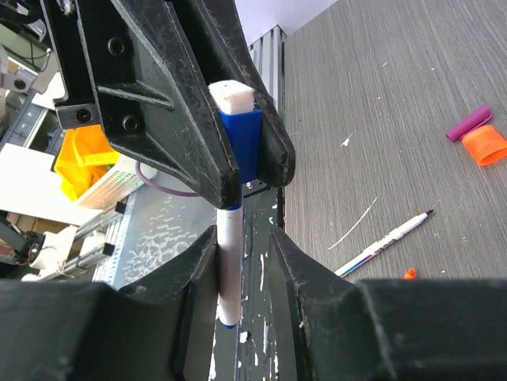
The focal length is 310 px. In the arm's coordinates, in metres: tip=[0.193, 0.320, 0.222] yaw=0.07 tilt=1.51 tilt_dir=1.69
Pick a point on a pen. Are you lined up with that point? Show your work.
Pen: pixel (394, 234)
Spot straight below the gripper: (394, 316)
Error right in the picture ≈ 0.023 m
Error up in the picture ≈ 0.073 m
Picture right, in the arm's axes = (cos(yaw), sin(yaw)) = (cos(0.07), sin(0.07)) = (0.998, 0.070)
Picture up, in the arm's axes = (-sin(yaw), cos(yaw)) = (-0.070, 0.998)
Move = error right × picture right + error up × picture up = 0.023 × (0.998, 0.070) + 0.073 × (-0.070, 0.998) = (0.018, 0.074) m
Target = tip + move = (0.193, 0.320) + (0.018, 0.074) = (0.211, 0.394) m
Length of the move = √(0.018² + 0.074²) = 0.076 m
Lined up (within 0.02 m)? 0.076 ≥ 0.02, so no
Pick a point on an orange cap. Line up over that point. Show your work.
Orange cap: pixel (485, 143)
Spot straight below the gripper: (394, 316)
Error right in the picture ≈ 0.123 m
Error up in the picture ≈ 0.125 m
Picture right, in the arm's axes = (cos(yaw), sin(yaw)) = (cos(0.07), sin(0.07)) = (0.998, 0.070)
Picture up, in the arm's axes = (-sin(yaw), cos(yaw)) = (-0.070, 0.998)
Move = error right × picture right + error up × picture up = 0.123 × (0.998, 0.070) + 0.125 × (-0.070, 0.998) = (0.114, 0.133) m
Target = tip + move = (0.193, 0.320) + (0.114, 0.133) = (0.307, 0.453) m
Length of the move = √(0.114² + 0.133²) = 0.175 m
Lined up before the move (within 0.02 m)? 0.175 ≥ 0.02, so no
